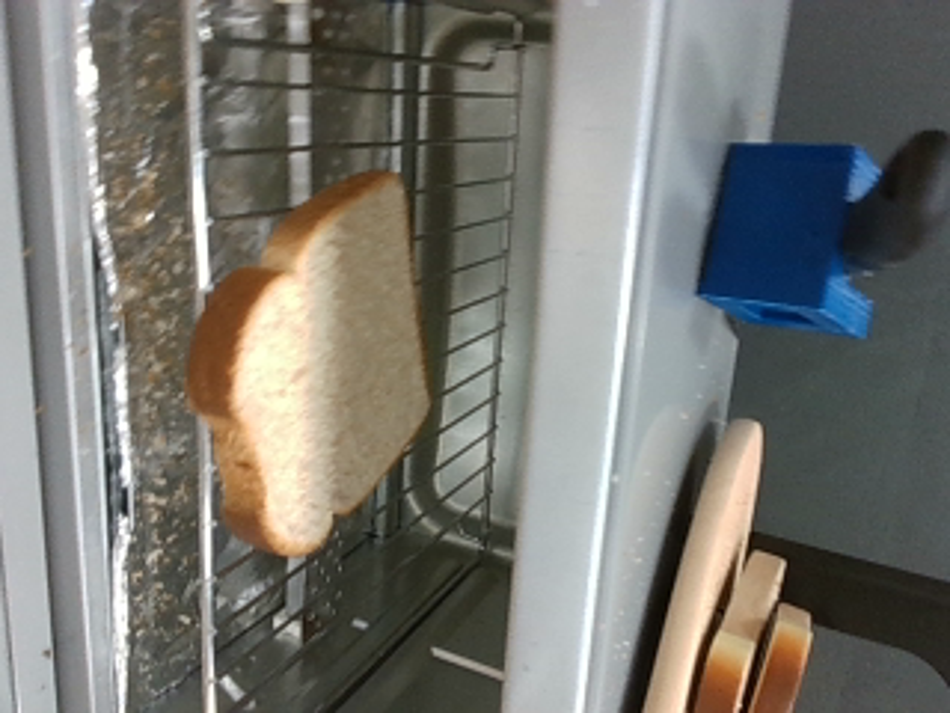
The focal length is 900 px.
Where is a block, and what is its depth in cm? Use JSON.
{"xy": [788, 233], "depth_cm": 27.5}
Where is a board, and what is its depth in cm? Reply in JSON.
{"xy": [713, 580], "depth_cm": 30.8}
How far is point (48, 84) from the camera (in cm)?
25.1
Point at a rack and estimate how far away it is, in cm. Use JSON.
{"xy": [476, 268], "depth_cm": 45.7}
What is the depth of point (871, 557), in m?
0.542
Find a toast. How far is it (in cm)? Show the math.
Location: (313, 357)
Edge pixels: (288, 216), (325, 541)
Apparent size = sqrt((325 - 288)**2 + (541 - 216)**2) = 327 px
Actual size ~ 10.7 cm
Distance = focal length * actual size / apparent size = 900 * 10.7 / 327 = 29.4 cm
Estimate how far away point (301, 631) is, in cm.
40.3
